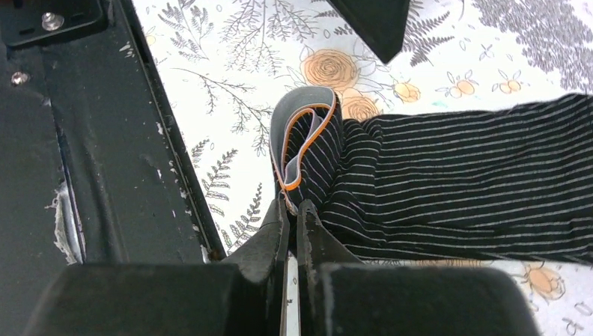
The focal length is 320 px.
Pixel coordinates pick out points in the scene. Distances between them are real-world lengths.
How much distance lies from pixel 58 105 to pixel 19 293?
119 millimetres

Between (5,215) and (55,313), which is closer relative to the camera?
(55,313)

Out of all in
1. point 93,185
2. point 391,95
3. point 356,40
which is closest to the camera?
point 93,185

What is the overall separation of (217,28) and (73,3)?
0.367 feet

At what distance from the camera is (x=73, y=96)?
0.715 feet

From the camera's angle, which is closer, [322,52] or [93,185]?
[93,185]

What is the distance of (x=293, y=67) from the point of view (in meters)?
0.235

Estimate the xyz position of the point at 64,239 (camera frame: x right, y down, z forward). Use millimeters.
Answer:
(-127, 39, 174)

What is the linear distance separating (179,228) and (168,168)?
0.039 meters

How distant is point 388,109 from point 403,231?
8.5 centimetres

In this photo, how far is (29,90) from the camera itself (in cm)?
21.6

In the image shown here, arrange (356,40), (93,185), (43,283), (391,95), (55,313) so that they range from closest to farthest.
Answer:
(55,313) → (43,283) → (93,185) → (391,95) → (356,40)

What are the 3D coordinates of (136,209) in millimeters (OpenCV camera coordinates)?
(-93, 24, 187)

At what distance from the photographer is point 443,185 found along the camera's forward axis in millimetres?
193

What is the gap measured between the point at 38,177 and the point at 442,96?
0.265 metres

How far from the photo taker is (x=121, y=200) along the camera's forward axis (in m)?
0.189

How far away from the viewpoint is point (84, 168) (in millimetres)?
196

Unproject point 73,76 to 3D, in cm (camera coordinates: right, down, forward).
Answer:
(-15.7, -6.4, 22.5)

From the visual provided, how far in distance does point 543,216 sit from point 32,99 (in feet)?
1.078

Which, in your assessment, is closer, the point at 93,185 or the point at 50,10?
the point at 93,185

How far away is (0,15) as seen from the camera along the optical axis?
238 millimetres

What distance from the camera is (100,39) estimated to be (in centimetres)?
24.1

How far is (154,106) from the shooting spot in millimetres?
217
